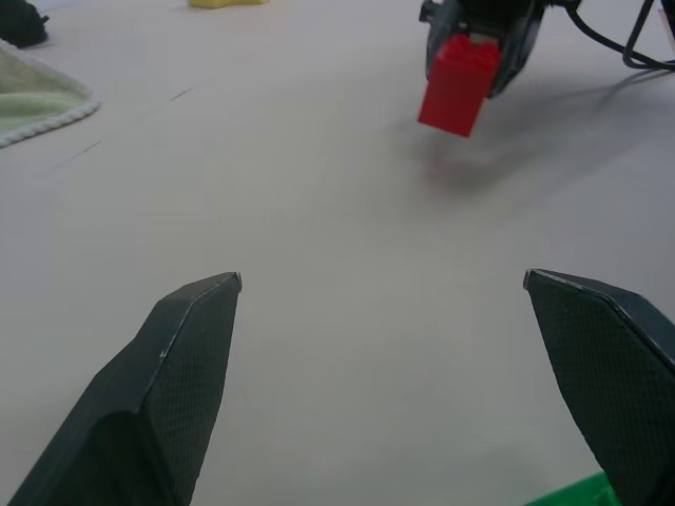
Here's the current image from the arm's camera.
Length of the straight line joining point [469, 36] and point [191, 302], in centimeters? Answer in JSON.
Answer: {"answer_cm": 21.1}
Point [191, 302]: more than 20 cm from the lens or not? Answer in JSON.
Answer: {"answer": false}
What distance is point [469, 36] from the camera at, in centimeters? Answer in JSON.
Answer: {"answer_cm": 21.6}
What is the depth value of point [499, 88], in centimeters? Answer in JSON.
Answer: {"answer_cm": 22.7}
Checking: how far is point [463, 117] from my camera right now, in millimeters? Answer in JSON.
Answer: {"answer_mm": 225}
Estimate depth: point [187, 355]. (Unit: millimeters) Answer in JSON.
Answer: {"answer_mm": 67}
